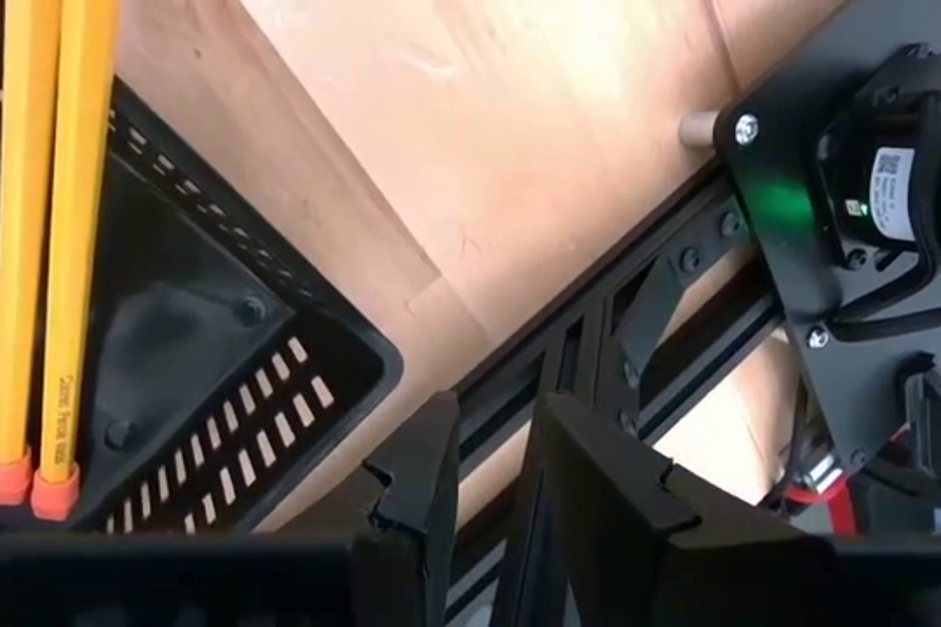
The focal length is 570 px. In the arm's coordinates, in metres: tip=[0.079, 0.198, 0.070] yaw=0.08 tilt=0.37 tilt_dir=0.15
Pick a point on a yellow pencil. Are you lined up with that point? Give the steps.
Yellow pencil: pixel (60, 498)
Going straight down, the gripper lands at: (389, 291)
Offset right in the image ≈ -0.100 m
Offset up in the image ≈ -0.046 m
Image right, in the arm's axes = (cos(yaw), sin(yaw)) = (cos(0.08), sin(0.08)) = (0.997, 0.080)
Image up, in the arm's axes = (-sin(yaw), cos(yaw)) = (-0.080, 0.997)
Move = offset right · image right + offset up · image up = -0.100 · (0.997, 0.080) + (-0.046) · (-0.080, 0.997) = (-0.096, -0.054) m
Target = tip + move = (0.079, 0.198) + (-0.096, -0.054) = (-0.017, 0.144) m
Length of the move = √((-0.096)² + (-0.054)²) = 0.110 m
Lined up (within 0.02 m)? 0.110 ≥ 0.02, so no
